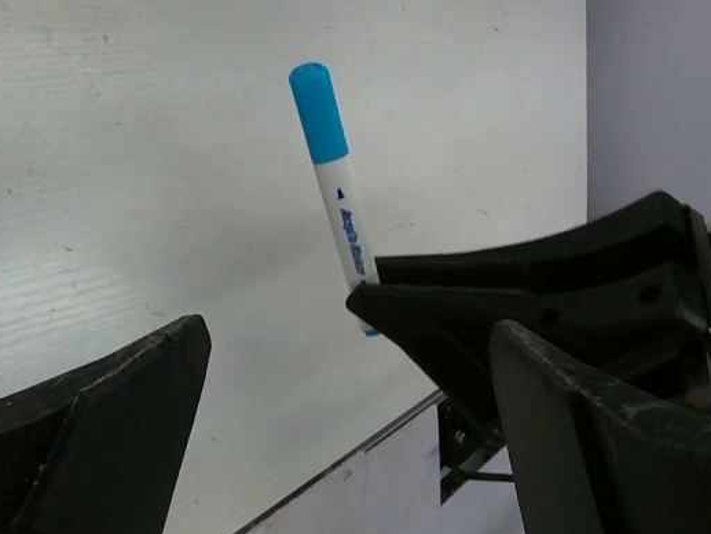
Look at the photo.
The photo places point <121, 8> at a depth of 25.5 cm.
The photo places point <213, 414> at a depth of 32.0 cm.
The photo places point <117, 73> at a depth of 25.8 cm.
The photo places point <590, 508> at a depth of 8.2 cm.
